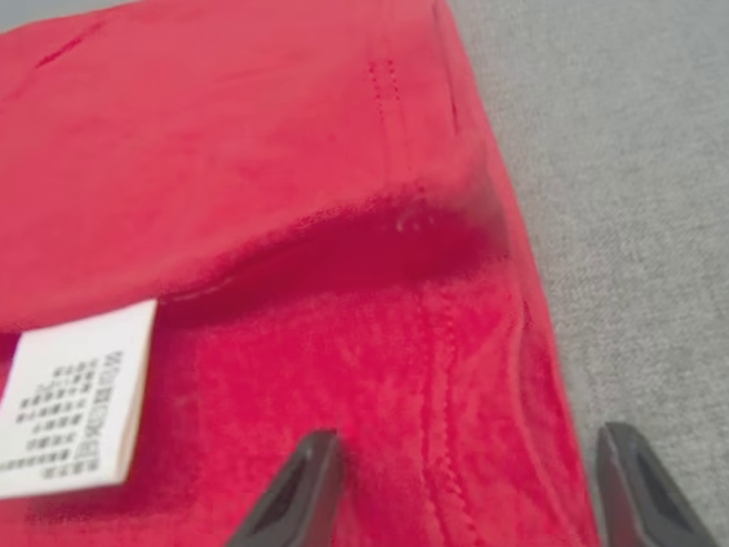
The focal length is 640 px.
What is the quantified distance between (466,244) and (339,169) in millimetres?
42

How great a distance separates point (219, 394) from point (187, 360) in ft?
0.035

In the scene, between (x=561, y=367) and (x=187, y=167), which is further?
(x=187, y=167)

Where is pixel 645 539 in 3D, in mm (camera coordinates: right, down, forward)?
(36, 34, 73)

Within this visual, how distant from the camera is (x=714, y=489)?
0.274ft

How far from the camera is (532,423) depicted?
9.7 cm

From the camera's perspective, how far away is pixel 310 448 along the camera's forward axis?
0.320 feet

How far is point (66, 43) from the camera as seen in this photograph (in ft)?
0.833

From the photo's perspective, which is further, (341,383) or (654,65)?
(654,65)

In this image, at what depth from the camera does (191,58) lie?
0.723 ft

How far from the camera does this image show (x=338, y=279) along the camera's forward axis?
12.3cm

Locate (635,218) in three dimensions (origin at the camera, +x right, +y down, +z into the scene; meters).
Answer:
(0.053, -0.011, 0.122)

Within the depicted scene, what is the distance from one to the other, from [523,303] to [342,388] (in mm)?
36

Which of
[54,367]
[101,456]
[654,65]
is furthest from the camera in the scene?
[654,65]

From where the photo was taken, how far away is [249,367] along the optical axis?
0.397ft

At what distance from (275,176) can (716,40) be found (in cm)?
11.0

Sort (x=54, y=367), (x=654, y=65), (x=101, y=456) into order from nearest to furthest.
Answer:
(x=101, y=456), (x=54, y=367), (x=654, y=65)

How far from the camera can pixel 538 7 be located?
190 mm

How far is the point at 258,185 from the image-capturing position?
0.154 metres

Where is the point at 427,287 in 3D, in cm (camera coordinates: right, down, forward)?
(1.2, 0.3, 12.0)

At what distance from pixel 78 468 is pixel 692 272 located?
10.6 cm

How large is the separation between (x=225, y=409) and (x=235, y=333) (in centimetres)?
1.6
